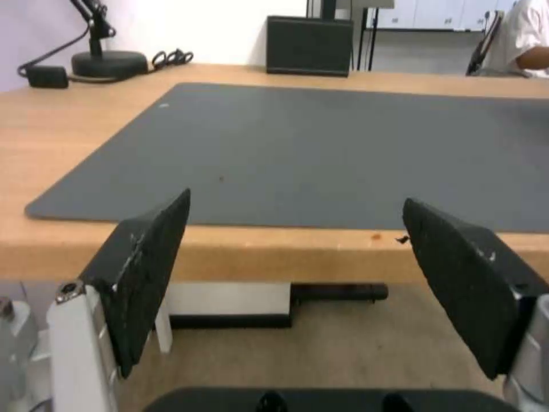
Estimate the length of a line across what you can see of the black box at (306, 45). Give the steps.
Physical size: about 20.2 cm
Opposite edges: (266, 44), (351, 48)
Size in the image = sqrt((351 - 266)^2 + (48 - 44)^2) = 85 px
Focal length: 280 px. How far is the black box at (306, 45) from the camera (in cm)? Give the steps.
Distance from the camera = focal length * physical size / size in the image = 280 * 20.2 / 85 = 66.5 cm
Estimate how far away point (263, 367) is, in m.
1.00
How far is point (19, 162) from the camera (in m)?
0.26
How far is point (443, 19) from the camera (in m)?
2.66
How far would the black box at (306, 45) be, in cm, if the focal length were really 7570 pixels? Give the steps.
Distance from the camera = focal length * physical size / size in the image = 7570 * 20.2 / 85 = 1799.0 cm
